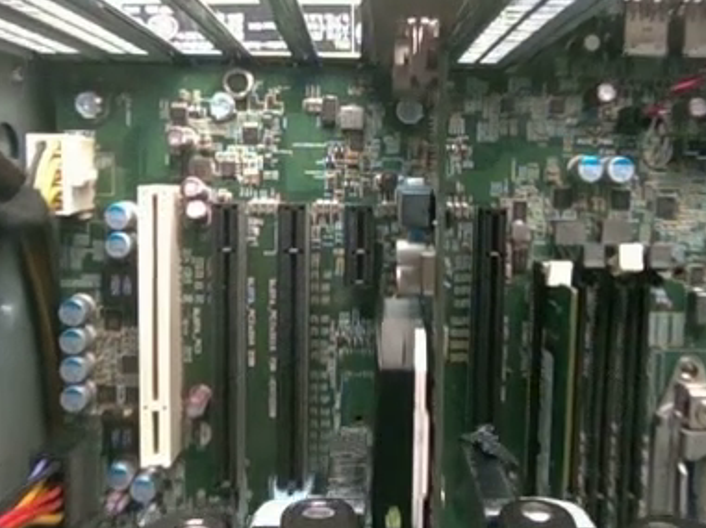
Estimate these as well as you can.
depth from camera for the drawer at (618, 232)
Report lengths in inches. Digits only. No drawer in view.
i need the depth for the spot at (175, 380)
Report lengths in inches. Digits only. 9.1
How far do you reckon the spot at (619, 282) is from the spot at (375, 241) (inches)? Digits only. 3.0
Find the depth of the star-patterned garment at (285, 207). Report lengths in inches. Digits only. Not in this picture.
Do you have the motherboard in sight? Yep.
